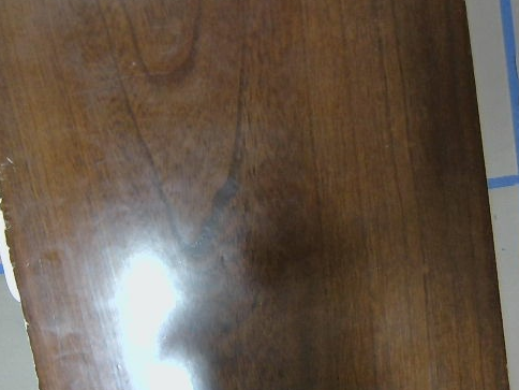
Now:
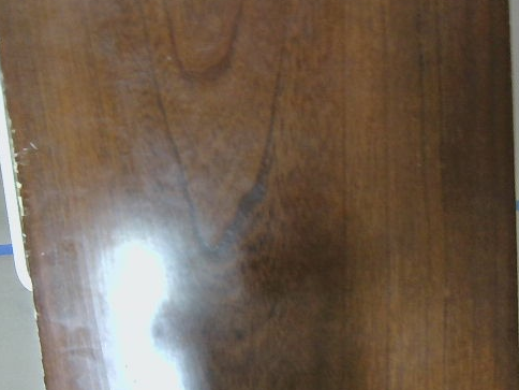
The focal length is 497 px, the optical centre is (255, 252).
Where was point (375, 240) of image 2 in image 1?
[350, 223]
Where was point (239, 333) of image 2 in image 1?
[225, 326]
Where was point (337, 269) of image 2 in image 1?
[315, 255]
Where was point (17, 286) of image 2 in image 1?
[16, 302]
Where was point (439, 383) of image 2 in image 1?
[426, 359]
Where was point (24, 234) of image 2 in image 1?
[8, 247]
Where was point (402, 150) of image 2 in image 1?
[369, 134]
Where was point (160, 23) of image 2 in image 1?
[122, 30]
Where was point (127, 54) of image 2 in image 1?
[92, 63]
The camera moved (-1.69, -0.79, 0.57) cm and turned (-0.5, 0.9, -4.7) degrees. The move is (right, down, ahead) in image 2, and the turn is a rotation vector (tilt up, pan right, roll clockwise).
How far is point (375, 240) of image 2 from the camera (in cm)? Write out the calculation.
In image 1: (350, 223)
Lens distortion: small
With the camera's turn undone = (350, 223) rotated by (0.5, -0.9, 4.7) degrees = (344, 226)
Disparity in x = 344 - 375 = -31 px
Pixels from centre = 344 - 255 = 89 px
Depth = (focal length * move right - pixels from centre * move ahead) / disparity = (497 * (-1.69) - 89 * 0.57) / (-31) = (-839.93 - 50.73) / (-31) = -890.66 / (-31) = 28.7 cm
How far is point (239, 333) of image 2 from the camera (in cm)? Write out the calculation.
In image 1: (225, 326)
Lens distortion: small
With the camera's turn undone = (225, 326) rotated by (0.5, -0.9, 4.7) degrees = (211, 319)
Disparity in x = 211 - 239 = -28 px
Pixels from centre = 211 - 255 = -44 px
Depth = (focal length * move right - pixels from centre * move ahead) / disparity = (497 * (-1.69) - (-44) * 0.57) / (-28) = (-839.93 - (-25.08)) / (-28) = -814.85 / (-28) = 29.1 cm
